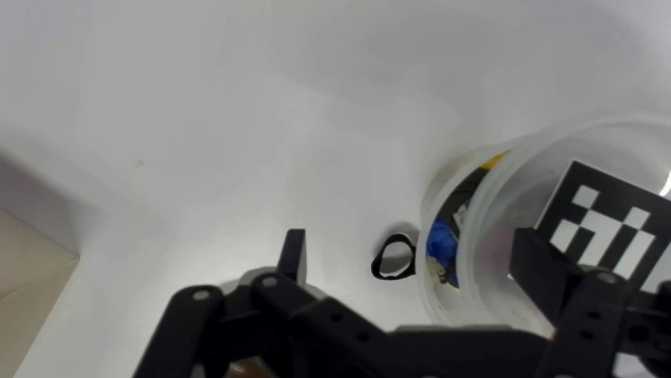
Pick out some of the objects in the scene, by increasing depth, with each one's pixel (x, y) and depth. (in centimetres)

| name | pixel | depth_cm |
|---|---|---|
| cardboard box | [34, 269] | 23.2 |
| black ring | [376, 264] | 25.2 |

